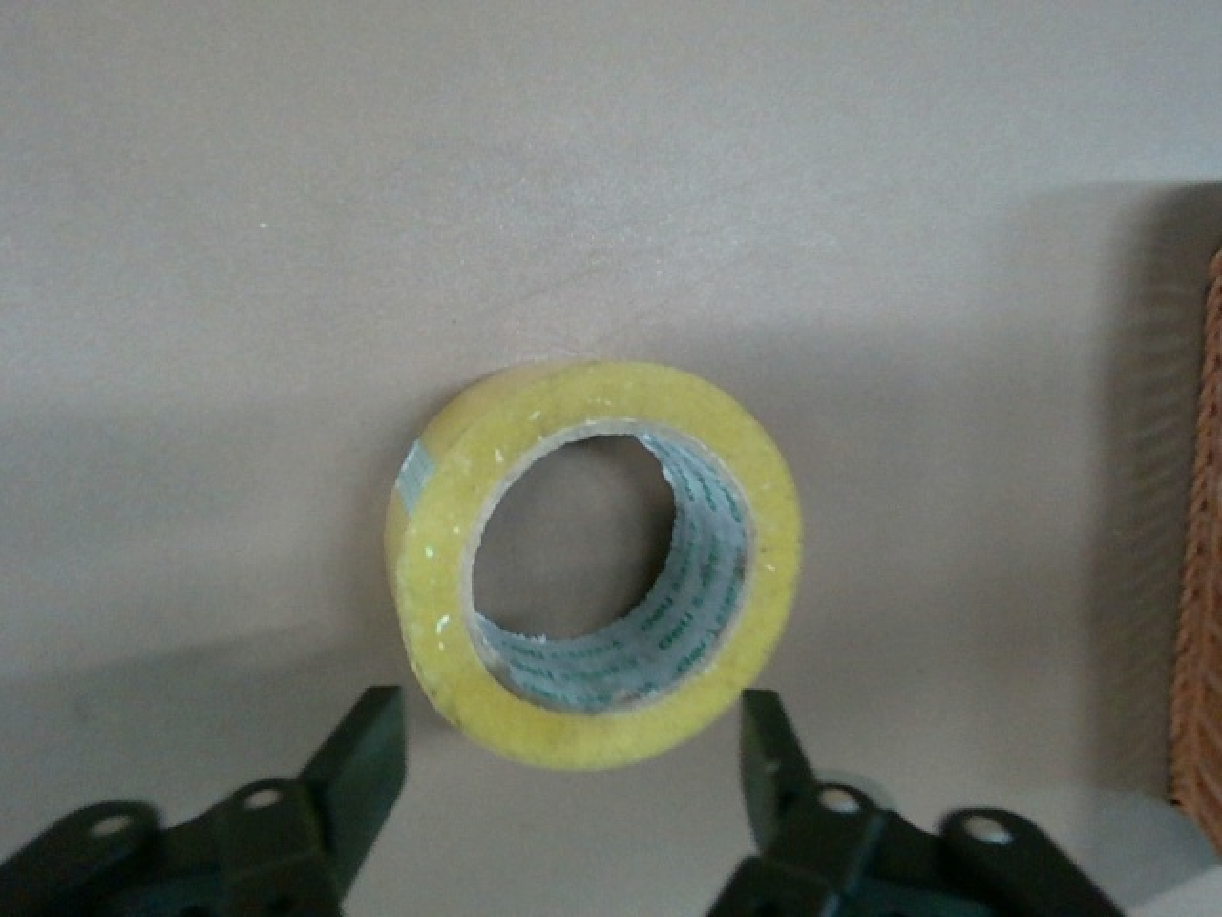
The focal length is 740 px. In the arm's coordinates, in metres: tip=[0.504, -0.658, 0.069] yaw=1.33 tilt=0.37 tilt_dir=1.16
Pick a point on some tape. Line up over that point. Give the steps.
Tape: at (598, 566)
Where the gripper would land: (537, 692)
Error right in the picture ≈ 0.031 m
Error up in the picture ≈ 0.019 m
Picture right, in the arm's axes = (cos(yaw), sin(yaw)) = (cos(1.33), sin(1.33)) = (0.238, 0.971)
Picture up, in the arm's axes = (-sin(yaw), cos(yaw)) = (-0.971, 0.238)
Move = error right × picture right + error up × picture up = 0.031 × (0.238, 0.971) + 0.019 × (-0.971, 0.238) = (-0.011, 0.035) m
Goal = tip + move = (0.504, -0.658) + (-0.011, 0.035) = (0.493, -0.623) m
Distance to move = √((-0.011)² + 0.035²) = 0.037 m
Lined up before the move (within 0.02 m)? 0.037 ≥ 0.02, so no
